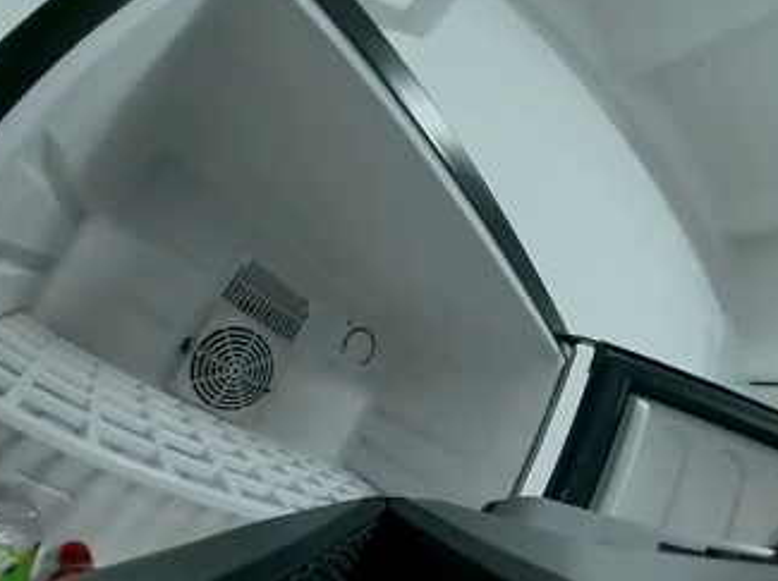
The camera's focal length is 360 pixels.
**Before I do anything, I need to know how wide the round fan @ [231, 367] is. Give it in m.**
0.080m

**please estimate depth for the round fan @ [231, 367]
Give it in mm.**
326mm

